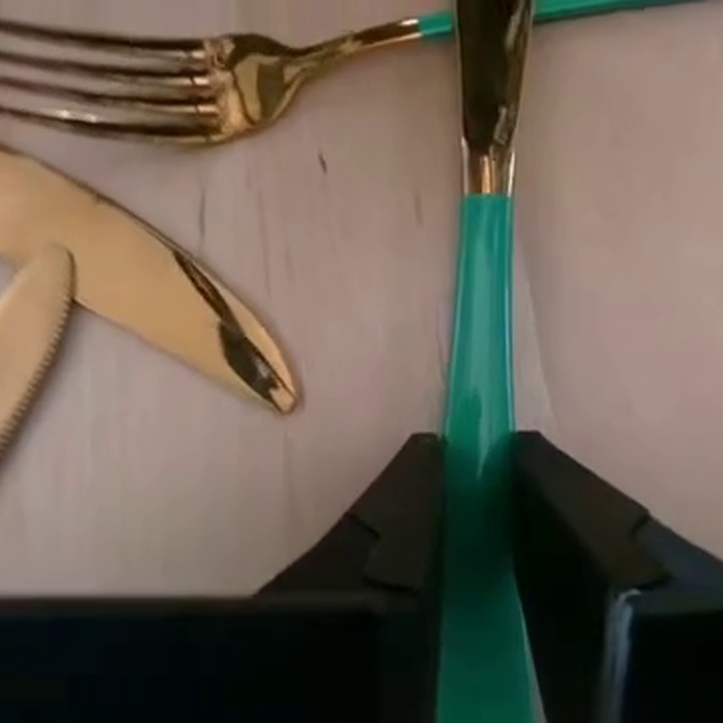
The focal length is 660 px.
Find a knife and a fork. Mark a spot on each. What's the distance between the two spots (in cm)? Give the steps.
Knife: at (5, 199), depth ≈ 11.2 cm
Fork: at (209, 89), depth ≈ 11.3 cm
Gap in the image plane ≈ 4.0 cm
Depth gap = 11.3 - 11.2 = 0.1 cm
Total distance = √(gap in the image plane² + depth gap²) = √(4.0² + 0.1²) = 4.0 cm
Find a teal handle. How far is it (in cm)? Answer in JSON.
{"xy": [487, 675], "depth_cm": 9.4}
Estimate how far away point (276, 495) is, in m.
0.104
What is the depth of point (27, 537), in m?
0.104
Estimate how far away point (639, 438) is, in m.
0.103
